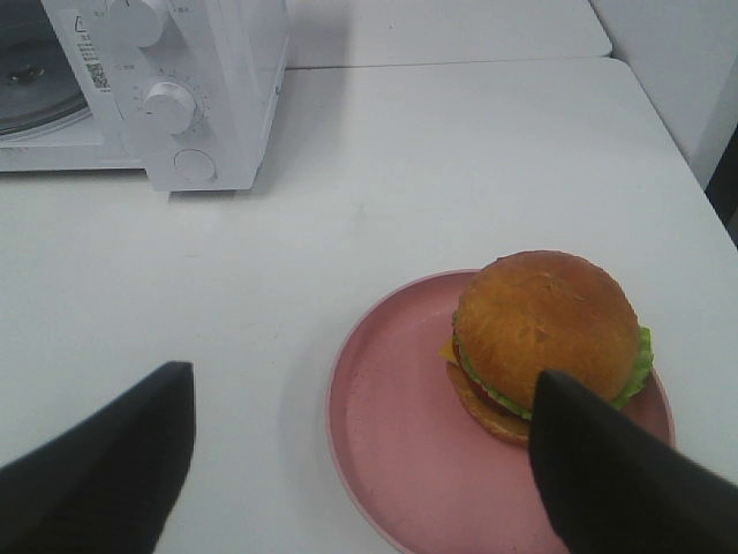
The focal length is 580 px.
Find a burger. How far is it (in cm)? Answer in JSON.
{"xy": [544, 346], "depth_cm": 29.5}
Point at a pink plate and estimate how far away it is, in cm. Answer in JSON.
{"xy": [392, 462], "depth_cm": 34.6}
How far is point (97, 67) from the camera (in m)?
0.44
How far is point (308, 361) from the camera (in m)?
0.40
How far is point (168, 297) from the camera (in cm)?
45.8
